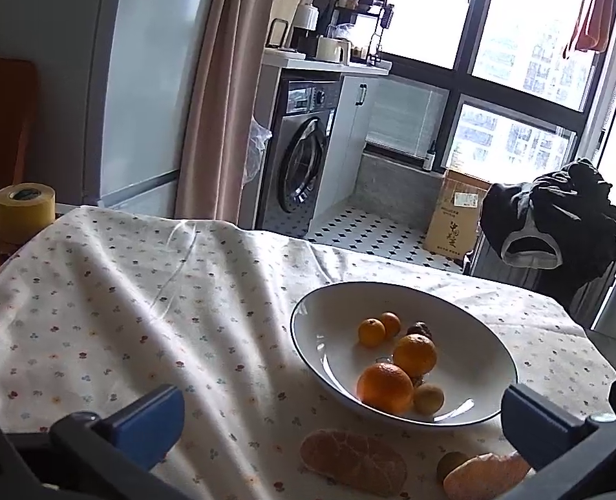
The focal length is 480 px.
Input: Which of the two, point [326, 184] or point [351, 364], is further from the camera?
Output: I'd go with point [326, 184].
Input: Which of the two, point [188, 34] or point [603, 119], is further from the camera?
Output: I'd go with point [603, 119].
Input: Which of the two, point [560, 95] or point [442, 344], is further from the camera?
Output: I'd go with point [560, 95].
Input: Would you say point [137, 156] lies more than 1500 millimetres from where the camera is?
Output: nope
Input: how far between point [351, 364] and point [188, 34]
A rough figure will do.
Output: Around 1033 millimetres, point to point.
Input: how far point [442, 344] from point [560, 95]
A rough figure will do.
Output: Best guess: 2614 millimetres.
